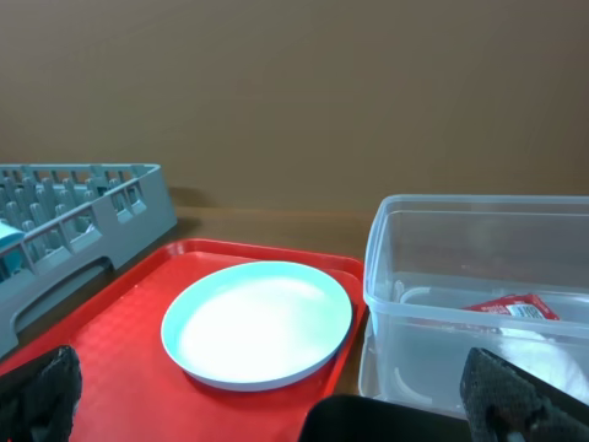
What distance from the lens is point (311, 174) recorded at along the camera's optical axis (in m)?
0.625

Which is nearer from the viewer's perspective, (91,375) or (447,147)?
(91,375)

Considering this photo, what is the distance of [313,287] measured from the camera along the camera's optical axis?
436mm

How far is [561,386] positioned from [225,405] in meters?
0.228

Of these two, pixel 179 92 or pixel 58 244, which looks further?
pixel 179 92

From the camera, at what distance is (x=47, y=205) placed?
65.6 cm

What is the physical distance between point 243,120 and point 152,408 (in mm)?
434

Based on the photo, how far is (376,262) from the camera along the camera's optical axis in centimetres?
30.1

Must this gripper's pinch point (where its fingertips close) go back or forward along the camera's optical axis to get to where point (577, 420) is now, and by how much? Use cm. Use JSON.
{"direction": "back", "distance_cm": 3.1}

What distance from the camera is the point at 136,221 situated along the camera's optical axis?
54.6cm

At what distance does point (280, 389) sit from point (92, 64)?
2.030 ft

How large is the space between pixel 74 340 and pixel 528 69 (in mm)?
597

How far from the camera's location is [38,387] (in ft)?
0.247

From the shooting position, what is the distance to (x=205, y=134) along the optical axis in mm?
648

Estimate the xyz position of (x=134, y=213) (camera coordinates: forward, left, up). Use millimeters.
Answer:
(545, 225, 11)

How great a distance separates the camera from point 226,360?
35.4cm

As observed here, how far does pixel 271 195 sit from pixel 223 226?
0.315ft

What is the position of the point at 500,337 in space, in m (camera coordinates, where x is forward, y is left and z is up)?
(0.236, -0.118, -0.067)

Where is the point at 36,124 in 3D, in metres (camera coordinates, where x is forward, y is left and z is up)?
(0.747, 0.508, 0.189)

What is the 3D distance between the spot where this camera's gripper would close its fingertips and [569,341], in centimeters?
20.3

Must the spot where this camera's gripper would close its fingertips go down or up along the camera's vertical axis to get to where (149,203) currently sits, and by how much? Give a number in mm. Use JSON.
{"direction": "up", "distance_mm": 60}

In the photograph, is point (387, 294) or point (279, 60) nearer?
point (387, 294)

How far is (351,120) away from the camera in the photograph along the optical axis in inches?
22.48

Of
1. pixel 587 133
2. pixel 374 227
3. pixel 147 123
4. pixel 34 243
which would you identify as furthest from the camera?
pixel 147 123

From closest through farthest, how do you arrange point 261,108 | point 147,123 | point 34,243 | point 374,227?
point 374,227 < point 34,243 < point 261,108 < point 147,123

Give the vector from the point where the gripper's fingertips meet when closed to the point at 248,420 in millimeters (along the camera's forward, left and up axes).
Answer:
(204, 29, -116)

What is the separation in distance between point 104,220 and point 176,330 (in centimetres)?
20.2
